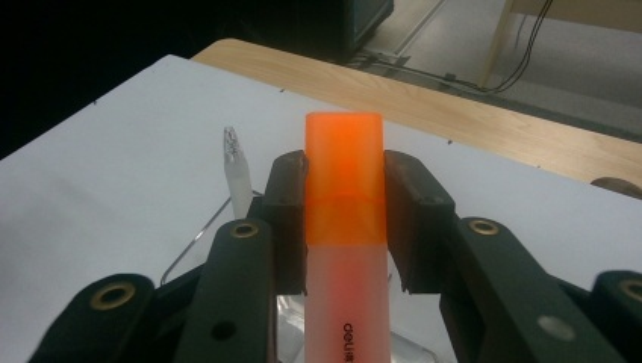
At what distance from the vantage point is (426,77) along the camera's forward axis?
5.145 ft

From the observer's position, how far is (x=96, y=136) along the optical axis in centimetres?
36.3

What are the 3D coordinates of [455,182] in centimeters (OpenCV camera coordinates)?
(11.9, 0.1, 29.1)

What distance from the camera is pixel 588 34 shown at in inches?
68.60

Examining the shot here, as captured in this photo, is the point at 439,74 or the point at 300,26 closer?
the point at 300,26

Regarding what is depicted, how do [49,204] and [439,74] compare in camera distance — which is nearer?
[49,204]

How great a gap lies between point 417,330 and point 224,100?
1.036ft

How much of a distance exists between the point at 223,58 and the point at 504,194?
1.365 feet

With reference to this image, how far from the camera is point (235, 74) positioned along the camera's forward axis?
423 mm

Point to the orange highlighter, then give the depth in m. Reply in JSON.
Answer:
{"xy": [344, 227], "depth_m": 0.098}

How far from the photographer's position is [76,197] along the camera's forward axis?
0.307m

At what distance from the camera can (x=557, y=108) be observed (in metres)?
1.378

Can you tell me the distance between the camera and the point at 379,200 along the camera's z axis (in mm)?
99

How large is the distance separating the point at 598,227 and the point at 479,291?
0.269 meters

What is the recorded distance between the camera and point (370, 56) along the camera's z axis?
1711 mm

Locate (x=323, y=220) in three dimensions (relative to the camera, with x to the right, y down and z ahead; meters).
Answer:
(0.001, 0.012, 0.099)

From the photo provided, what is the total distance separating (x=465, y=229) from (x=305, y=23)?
1.461 m

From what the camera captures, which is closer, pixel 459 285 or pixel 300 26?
pixel 459 285
